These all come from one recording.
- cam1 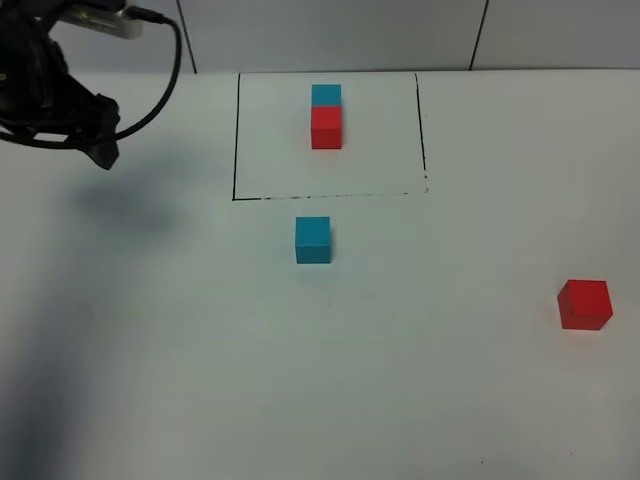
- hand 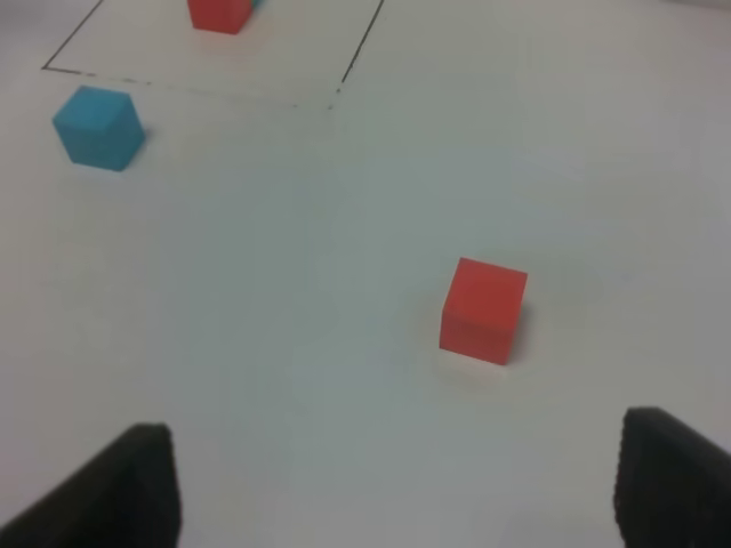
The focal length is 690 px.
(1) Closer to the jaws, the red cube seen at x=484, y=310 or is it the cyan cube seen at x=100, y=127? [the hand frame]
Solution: Nearer: the red cube
